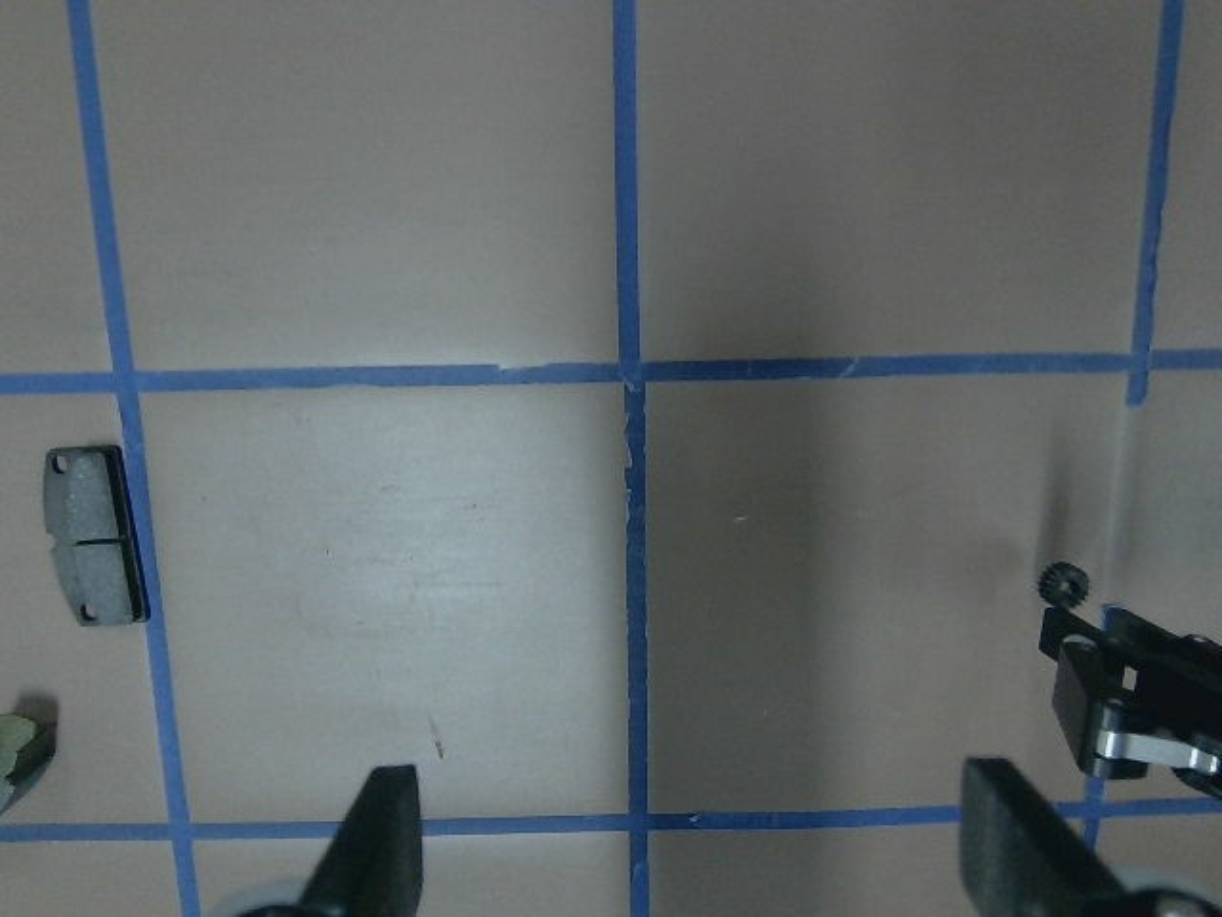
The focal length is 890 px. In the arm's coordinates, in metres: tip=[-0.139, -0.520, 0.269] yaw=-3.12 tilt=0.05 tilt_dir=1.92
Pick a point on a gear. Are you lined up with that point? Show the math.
Gear: pixel (1062, 581)
Where the gripper would land: (636, 488)
Gap right in the image ≈ 0.208 m
Gap up in the image ≈ -0.050 m
Image right, in the arm's axes = (cos(yaw), sin(yaw)) = (cos(-3.12), sin(-3.12)) = (-1.000, -0.022)
Image up, in the arm's axes = (-sin(yaw), cos(yaw)) = (0.022, -1.000)
Move = gap right · image right + gap up · image up = 0.208 · (-1.000, -0.022) + (-0.050) · (0.022, -1.000) = (-0.209, 0.045) m
Goal = tip + move = (-0.139, -0.520) + (-0.209, 0.045) = (-0.348, -0.475) m
Length of the move = √((-0.209)² + 0.045²) = 0.214 m
Lined up (within 0.02 m)? 0.214 ≥ 0.02, so no
